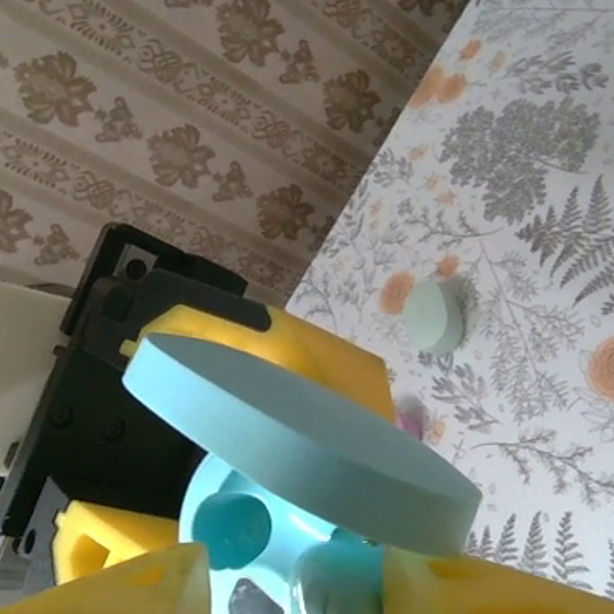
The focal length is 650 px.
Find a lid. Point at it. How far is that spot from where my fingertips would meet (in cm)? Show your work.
Where the fingertips would meet: pixel (297, 570), depth ≈ 9.3 cm
Lid: pixel (338, 460), depth ≈ 7.7 cm
Ahead = object depth − fingertip depth = 7.7 − 9.3 = -1.6 cm
Right of the fingertips ≈ 0.5 cm
Down from the fingertips ≈ -1.9 cm
Total distance = √(ahead² + right² + down²) = √((-1.6)² + 0.5² + (-1.9)²) = 2.5 cm
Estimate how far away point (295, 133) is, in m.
0.70
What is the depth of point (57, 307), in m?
0.17
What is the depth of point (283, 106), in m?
0.68
